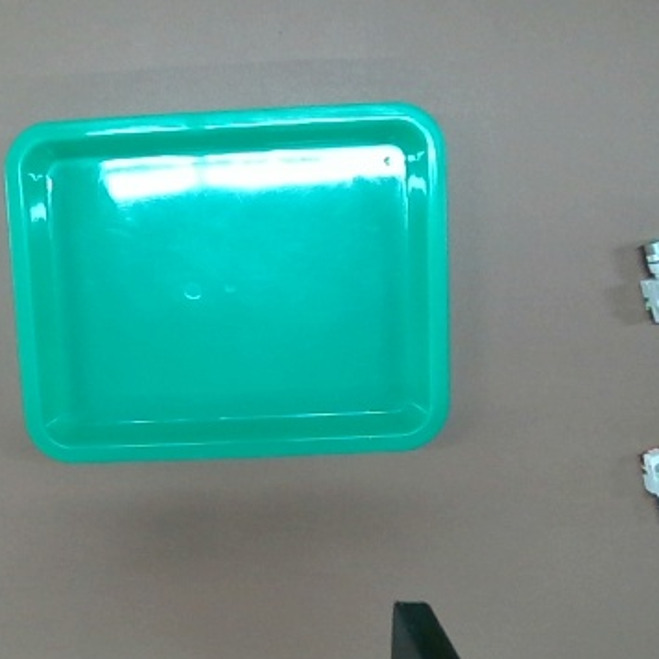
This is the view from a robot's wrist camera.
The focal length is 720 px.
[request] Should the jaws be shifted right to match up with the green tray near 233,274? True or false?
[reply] true
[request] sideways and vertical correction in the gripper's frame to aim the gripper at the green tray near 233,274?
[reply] 13 millimetres right and 85 millimetres up
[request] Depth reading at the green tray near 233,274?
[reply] about 569 millimetres
